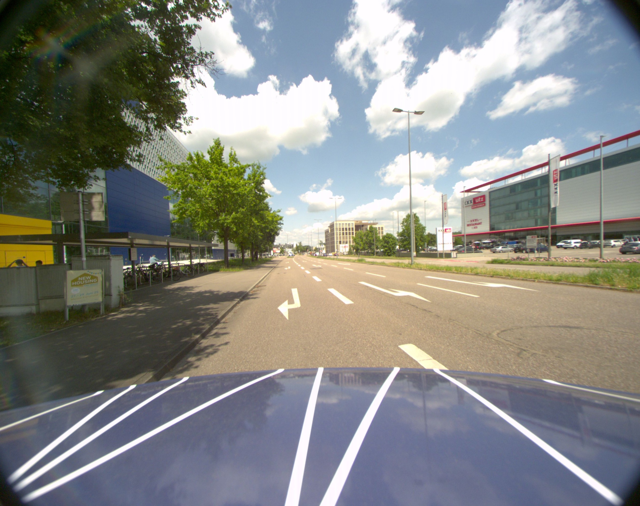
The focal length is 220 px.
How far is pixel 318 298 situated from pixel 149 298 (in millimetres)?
6867

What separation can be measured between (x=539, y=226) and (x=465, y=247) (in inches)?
2056

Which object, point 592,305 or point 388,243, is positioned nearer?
point 592,305

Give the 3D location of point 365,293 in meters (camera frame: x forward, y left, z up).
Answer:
(8.63, -1.69, -1.47)

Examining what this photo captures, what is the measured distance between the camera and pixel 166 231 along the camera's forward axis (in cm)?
4408

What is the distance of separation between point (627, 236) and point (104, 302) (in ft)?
310

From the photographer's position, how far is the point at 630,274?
21.7ft

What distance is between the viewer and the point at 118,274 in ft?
23.0

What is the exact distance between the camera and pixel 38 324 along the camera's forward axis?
5961 millimetres

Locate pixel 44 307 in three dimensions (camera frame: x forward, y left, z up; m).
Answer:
(6.37, 7.85, -1.48)

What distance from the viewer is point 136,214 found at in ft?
115

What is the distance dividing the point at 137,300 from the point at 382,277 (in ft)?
37.3

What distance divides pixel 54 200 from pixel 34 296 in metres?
2.92

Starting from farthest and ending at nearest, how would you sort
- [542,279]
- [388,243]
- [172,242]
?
[388,243] → [172,242] → [542,279]

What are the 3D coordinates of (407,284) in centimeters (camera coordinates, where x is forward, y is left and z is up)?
(1015, -389, -130)

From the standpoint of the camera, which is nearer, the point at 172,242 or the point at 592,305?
the point at 592,305

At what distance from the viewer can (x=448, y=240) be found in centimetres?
4173

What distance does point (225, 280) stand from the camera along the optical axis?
600 inches

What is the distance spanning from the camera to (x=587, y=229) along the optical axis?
6544 cm

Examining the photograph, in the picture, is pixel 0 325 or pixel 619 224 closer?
pixel 0 325

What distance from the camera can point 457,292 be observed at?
7684 mm

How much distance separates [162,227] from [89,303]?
4438 centimetres

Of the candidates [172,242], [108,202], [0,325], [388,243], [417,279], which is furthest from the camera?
[388,243]
